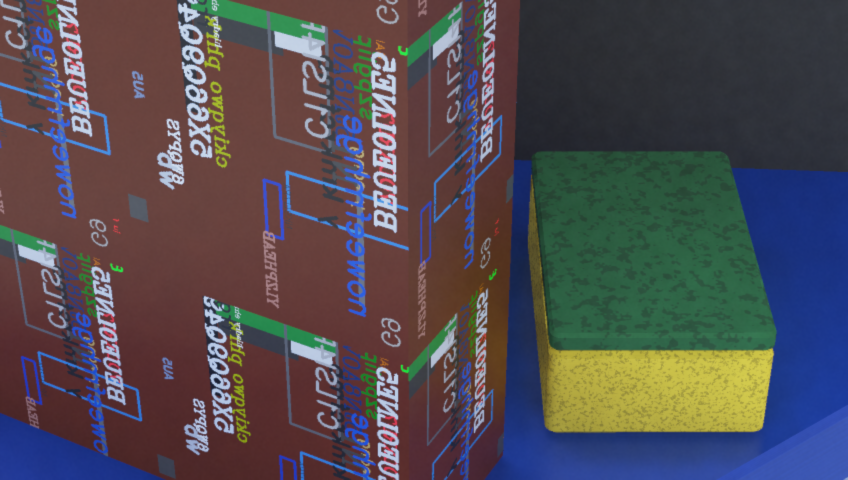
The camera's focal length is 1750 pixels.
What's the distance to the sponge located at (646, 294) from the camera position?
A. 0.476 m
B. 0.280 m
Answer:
A. 0.476 m
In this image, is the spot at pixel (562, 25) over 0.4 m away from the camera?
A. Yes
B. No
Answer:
A. Yes
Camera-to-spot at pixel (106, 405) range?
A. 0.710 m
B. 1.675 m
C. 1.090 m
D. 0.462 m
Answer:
D. 0.462 m
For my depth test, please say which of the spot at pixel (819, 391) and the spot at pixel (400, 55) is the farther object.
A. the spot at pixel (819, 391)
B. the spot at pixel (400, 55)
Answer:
A. the spot at pixel (819, 391)
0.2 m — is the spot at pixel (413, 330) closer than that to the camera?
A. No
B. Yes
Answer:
A. No
